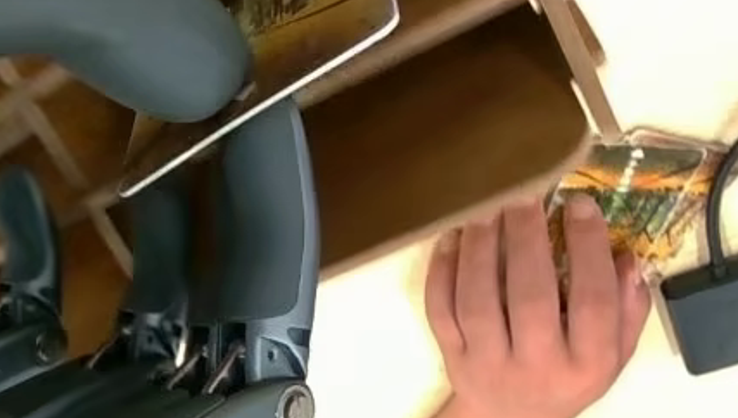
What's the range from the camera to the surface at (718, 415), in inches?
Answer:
Roughly 19.0 inches.
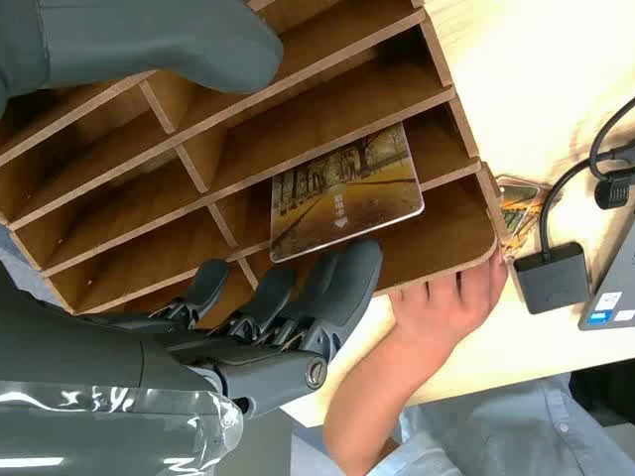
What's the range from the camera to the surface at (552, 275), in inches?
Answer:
Roughly 15.5 inches.
